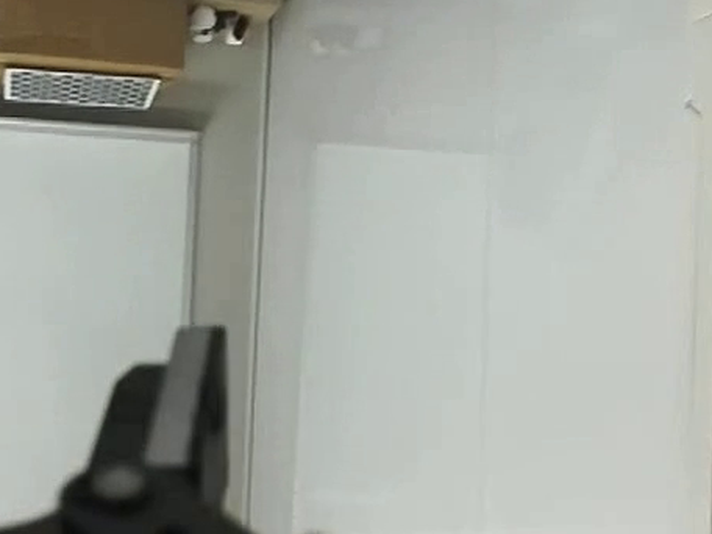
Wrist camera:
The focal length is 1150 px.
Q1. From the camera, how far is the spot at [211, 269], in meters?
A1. 2.45

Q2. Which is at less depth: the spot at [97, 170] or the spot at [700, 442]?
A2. spot at [700, 442]

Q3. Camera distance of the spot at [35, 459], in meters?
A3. 2.23

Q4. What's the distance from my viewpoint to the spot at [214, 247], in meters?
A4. 2.45

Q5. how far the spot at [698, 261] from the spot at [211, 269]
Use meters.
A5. 2.03

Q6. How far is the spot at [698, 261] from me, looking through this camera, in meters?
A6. 0.46

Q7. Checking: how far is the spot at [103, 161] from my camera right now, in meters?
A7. 2.34

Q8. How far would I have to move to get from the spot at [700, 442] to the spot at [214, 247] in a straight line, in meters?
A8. 2.04

